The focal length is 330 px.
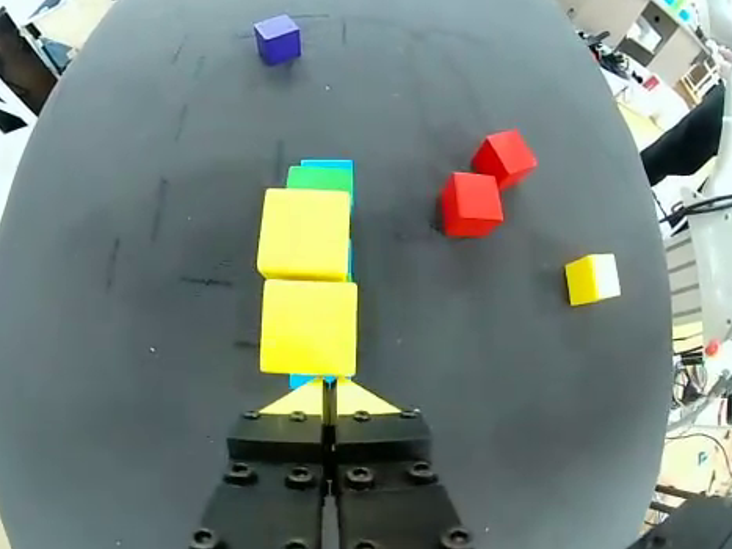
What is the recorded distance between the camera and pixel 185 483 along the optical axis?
156 mm

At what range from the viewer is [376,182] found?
21.5cm

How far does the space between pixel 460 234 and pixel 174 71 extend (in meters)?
0.282

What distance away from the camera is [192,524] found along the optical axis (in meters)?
0.148

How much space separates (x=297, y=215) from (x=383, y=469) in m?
0.083

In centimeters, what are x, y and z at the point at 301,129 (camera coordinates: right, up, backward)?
(-4.5, 10.4, -21.8)

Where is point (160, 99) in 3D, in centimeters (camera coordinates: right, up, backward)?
(-17.3, 14.9, -21.3)

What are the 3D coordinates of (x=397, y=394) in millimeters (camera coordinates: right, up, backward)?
(20, -71, -186)

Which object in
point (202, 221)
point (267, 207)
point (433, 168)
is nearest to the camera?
point (267, 207)

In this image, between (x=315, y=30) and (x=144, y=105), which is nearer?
(x=144, y=105)

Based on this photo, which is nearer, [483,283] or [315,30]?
[483,283]

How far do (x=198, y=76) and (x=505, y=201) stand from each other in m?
0.274

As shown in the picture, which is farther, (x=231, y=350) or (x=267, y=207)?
(x=231, y=350)

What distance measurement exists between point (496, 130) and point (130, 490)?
1.269 ft

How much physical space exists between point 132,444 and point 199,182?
0.617 feet

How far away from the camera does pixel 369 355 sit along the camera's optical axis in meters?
0.190

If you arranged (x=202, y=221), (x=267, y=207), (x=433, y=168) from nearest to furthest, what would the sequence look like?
(x=267, y=207) → (x=202, y=221) → (x=433, y=168)

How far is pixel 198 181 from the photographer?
0.201m

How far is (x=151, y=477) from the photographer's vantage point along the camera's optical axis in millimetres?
152

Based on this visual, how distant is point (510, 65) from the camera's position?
0.264 m

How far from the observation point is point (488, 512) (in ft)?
0.567

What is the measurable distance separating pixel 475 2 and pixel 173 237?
425 mm

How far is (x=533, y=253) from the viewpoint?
0.217 metres
